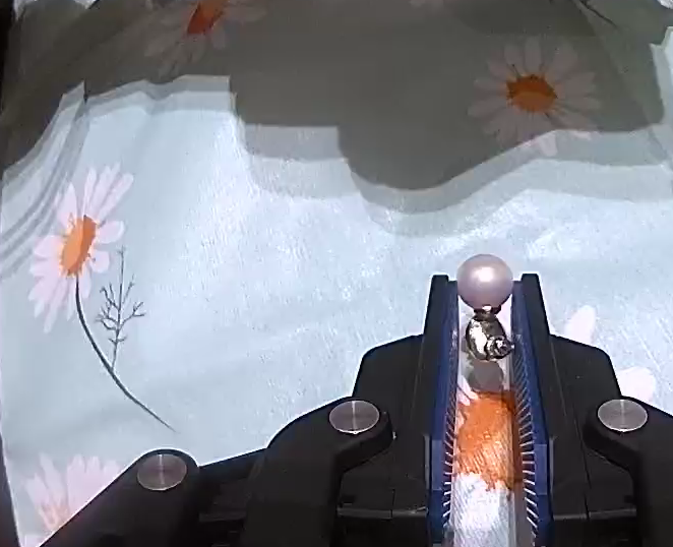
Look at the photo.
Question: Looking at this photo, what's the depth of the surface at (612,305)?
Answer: approximately 0.14 meters

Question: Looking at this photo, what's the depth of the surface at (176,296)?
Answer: approximately 0.18 meters

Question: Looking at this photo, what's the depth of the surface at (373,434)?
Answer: approximately 0.08 meters

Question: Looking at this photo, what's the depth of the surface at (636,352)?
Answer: approximately 0.14 meters

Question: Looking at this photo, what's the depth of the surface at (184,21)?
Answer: approximately 0.23 meters

